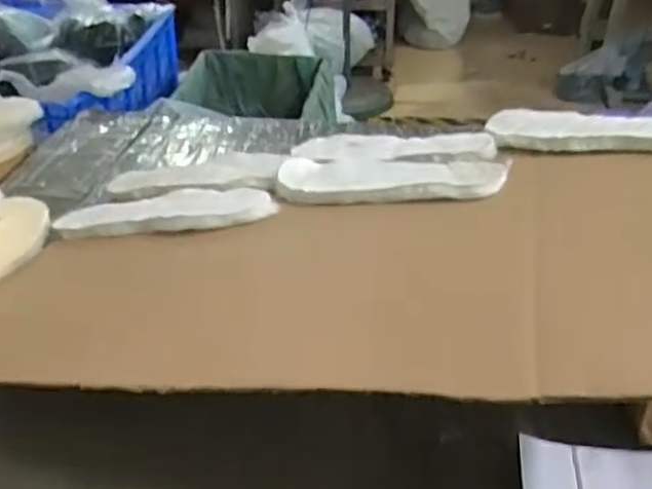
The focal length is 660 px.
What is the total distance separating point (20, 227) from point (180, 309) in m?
0.291

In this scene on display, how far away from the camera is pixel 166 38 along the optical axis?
1.602m

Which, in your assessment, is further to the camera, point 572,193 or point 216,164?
point 216,164

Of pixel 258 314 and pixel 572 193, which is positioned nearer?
pixel 258 314

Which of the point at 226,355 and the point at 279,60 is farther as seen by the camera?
the point at 279,60

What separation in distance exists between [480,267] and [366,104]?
7.931 feet

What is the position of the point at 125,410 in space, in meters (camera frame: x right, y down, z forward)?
(-0.182, 0.151, 0.607)

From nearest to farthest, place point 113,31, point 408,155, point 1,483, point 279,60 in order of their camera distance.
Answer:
point 1,483 → point 408,155 → point 113,31 → point 279,60

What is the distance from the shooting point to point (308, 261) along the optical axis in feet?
2.147

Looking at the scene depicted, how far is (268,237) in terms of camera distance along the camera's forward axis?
2.318ft

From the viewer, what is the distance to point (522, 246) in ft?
1.944

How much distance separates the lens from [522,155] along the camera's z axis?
0.769 m

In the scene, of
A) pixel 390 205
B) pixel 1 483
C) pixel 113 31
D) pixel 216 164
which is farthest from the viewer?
pixel 113 31

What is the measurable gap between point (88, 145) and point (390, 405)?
71.0 cm

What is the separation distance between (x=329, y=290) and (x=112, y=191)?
430 mm

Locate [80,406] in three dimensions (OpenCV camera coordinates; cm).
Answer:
(-22.3, 14.7, 60.9)

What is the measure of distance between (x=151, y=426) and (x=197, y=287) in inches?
5.36

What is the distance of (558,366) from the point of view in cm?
45.2

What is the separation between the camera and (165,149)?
1.067 meters

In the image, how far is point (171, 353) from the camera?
22.95 inches

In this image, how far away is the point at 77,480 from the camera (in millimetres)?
561

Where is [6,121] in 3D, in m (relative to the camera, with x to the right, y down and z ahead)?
(-0.521, -0.200, 1.098)

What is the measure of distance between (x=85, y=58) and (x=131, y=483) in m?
1.234
